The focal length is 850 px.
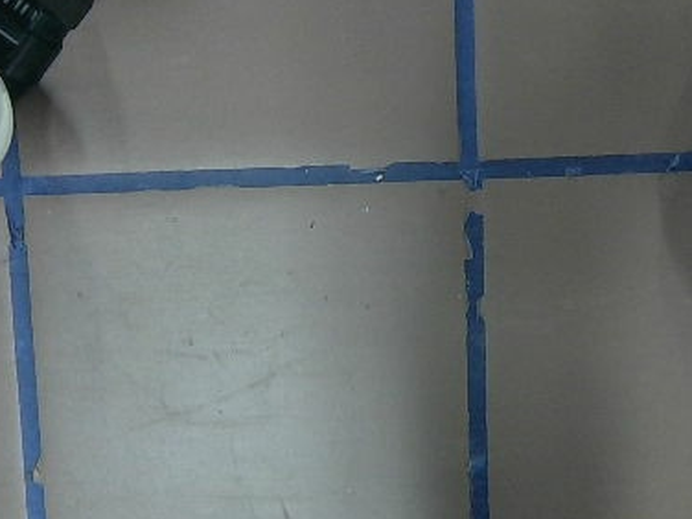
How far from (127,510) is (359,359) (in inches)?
6.02

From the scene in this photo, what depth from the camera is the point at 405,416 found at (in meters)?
0.46

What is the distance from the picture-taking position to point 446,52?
443 millimetres

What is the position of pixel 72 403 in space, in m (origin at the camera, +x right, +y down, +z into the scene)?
(-0.148, 0.079, 0.465)

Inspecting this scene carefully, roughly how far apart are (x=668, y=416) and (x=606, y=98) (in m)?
0.17

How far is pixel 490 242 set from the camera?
451mm

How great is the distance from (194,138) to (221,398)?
0.458 feet

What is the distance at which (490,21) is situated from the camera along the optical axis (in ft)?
1.45

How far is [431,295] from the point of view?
454 mm

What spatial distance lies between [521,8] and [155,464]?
0.31m

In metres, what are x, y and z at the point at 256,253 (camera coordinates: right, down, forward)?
(-0.047, -0.003, 0.455)

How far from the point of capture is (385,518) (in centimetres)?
46.5

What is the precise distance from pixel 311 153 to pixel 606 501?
0.25 metres

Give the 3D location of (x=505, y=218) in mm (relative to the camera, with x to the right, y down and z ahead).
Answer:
(84, -22, 449)

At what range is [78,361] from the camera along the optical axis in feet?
1.52

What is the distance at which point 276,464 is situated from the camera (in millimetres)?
464

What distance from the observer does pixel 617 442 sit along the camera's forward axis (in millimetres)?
458

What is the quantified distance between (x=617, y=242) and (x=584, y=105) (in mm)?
73
